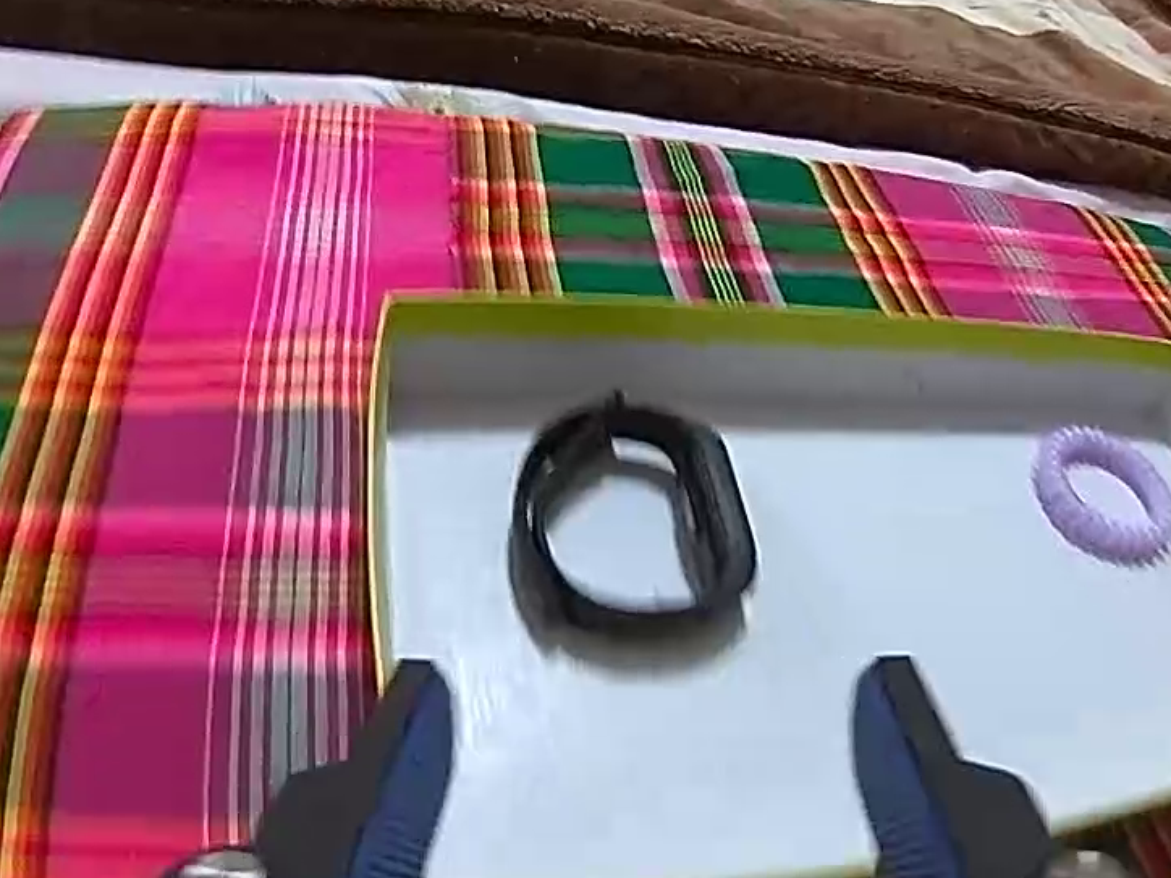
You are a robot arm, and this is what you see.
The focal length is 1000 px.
Query: What's the grasp width for the black wristband at (578,440)?
1. 9.2 cm 2. 5.3 cm
Result: 2. 5.3 cm
Query: Farther one, the black wristband at (578,440) or the white tray at (613,783)?
1. the black wristband 2. the white tray
Result: 1. the black wristband
